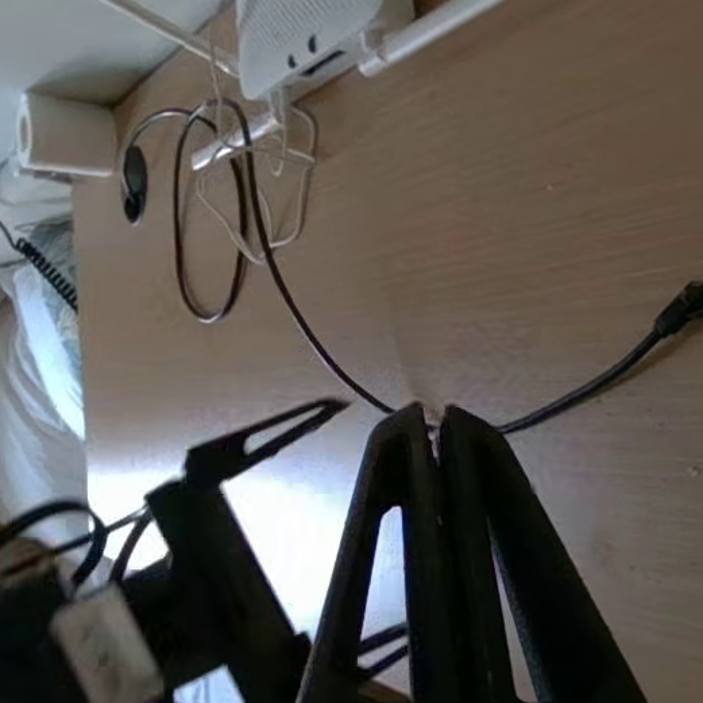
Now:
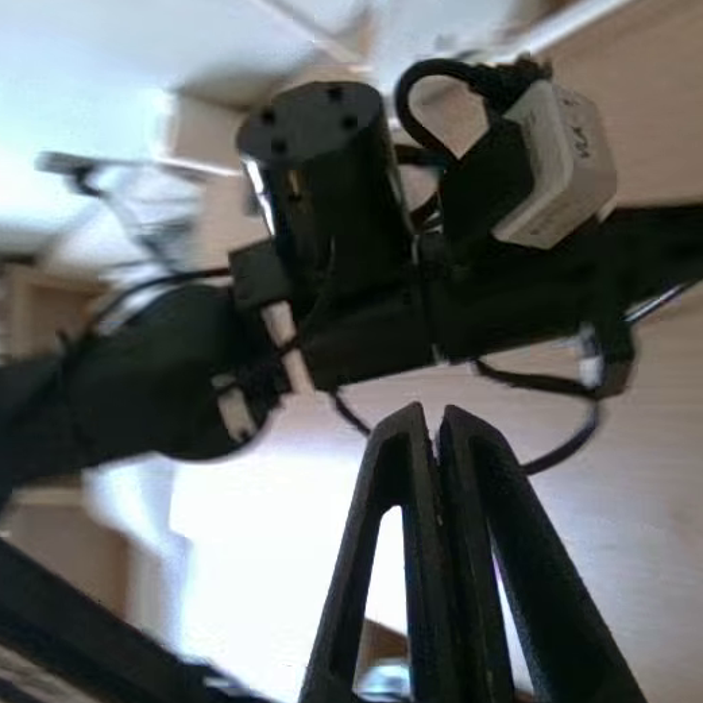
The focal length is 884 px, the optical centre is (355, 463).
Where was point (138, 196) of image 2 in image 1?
[9, 199]
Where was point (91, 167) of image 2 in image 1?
out of view
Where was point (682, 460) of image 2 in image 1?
[602, 491]
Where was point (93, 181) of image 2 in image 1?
out of view
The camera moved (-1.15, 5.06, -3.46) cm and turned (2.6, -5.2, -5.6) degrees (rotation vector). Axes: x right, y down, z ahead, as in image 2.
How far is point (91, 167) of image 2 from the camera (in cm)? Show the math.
In image 1: out of view, so can't triangulate
Estimated depth ≈ 140.9 cm
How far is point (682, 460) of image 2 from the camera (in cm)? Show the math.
In image 1: (602, 491)
Lens distortion: small
Without the rotation = (602, 491) rotated by (-2.6, 5.2, 5.6) degrees = (686, 561)
Parallax in y = 561 − 460 = 101 px
Pixels from centre = 561 − 463 = 98 px
Depth = (focal length × move down − pixels from centre × move ahead) ÷ parallax = (884 × 5.06 − 98 × (-3.46)) ÷ 101 = (4473.04 − (-339.08)) ÷ 101 = 4812.12 ÷ 101 = 47.6 cm
